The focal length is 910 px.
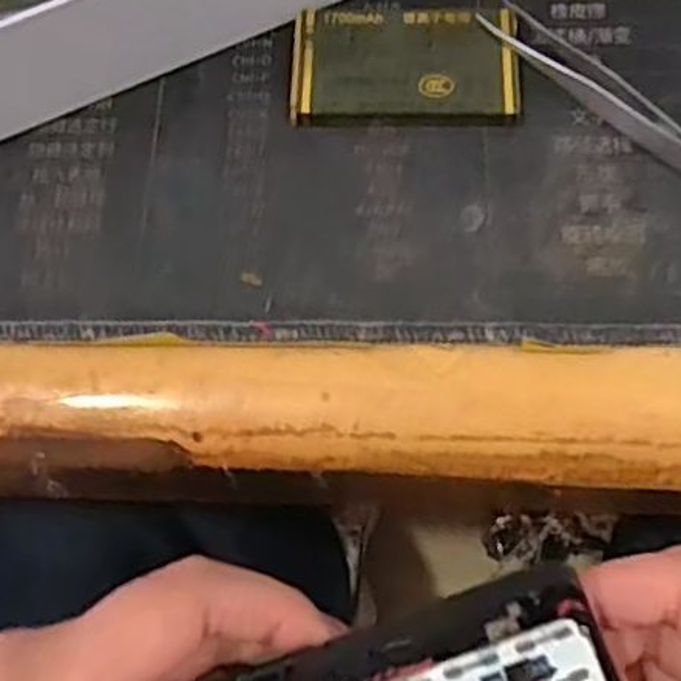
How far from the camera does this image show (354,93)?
313mm

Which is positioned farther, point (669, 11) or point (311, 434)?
point (669, 11)

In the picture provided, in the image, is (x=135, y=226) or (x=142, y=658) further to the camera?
(x=135, y=226)

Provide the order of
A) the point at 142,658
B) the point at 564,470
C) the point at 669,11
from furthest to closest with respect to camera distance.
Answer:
the point at 669,11 > the point at 564,470 > the point at 142,658

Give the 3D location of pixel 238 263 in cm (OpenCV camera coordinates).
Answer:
(-3.4, -2.6, 29.9)

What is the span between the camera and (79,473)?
0.297m

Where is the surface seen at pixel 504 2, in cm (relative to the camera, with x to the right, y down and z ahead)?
(6.0, -12.3, 32.4)

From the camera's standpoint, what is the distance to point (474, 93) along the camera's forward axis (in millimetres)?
310

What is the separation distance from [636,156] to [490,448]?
11.2 cm

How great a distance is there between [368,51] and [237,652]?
20.1 cm

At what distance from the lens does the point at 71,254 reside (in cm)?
30.5

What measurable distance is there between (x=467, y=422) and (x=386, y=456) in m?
0.027

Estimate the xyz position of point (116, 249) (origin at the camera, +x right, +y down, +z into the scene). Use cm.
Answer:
(-7.5, -3.1, 30.4)

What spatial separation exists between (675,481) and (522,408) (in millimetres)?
52

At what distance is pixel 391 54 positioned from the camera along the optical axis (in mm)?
315

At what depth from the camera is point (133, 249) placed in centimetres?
30.4

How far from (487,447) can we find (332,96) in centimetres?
13.0

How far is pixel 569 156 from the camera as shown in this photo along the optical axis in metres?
0.308

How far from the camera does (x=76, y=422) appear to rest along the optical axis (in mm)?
294

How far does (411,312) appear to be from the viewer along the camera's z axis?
0.292 meters

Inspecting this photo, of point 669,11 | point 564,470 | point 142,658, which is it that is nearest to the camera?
point 142,658

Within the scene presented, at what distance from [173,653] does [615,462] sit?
0.485 feet
